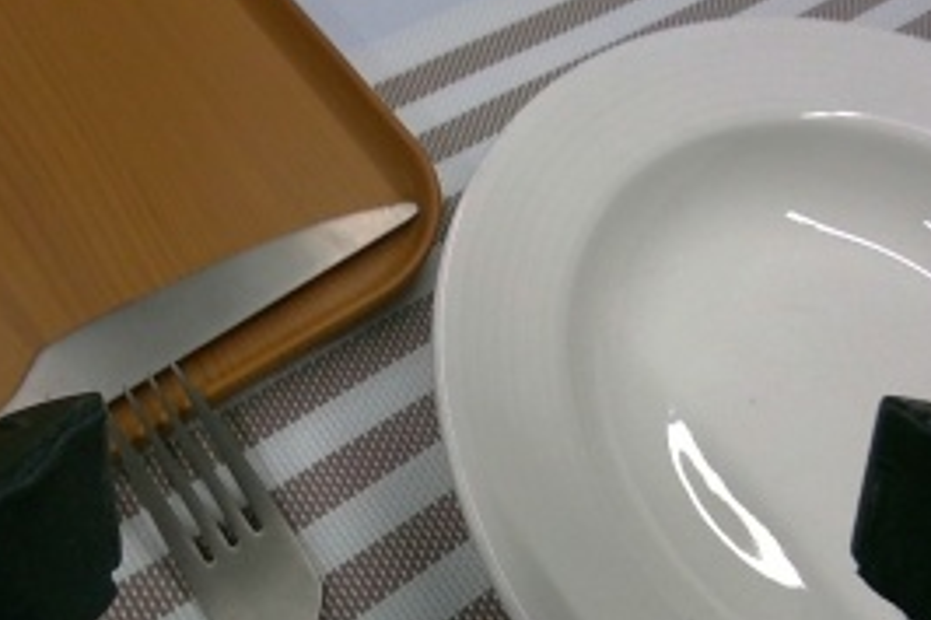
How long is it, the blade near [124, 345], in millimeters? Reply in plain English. The object referred to as the blade near [124, 345] is roughly 107 millimeters long.
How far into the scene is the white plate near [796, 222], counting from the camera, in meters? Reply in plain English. From the lens, the white plate near [796, 222] is about 0.205 meters away.
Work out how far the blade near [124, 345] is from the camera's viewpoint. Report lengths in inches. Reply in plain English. From the viewpoint of this photo, the blade near [124, 345] is 6.8 inches away.
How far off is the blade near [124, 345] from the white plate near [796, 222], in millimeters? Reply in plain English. The white plate near [796, 222] and the blade near [124, 345] sit about 177 millimeters from each other.
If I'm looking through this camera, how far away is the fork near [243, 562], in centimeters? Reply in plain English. The fork near [243, 562] appears at a camera distance of 15.9 centimeters.
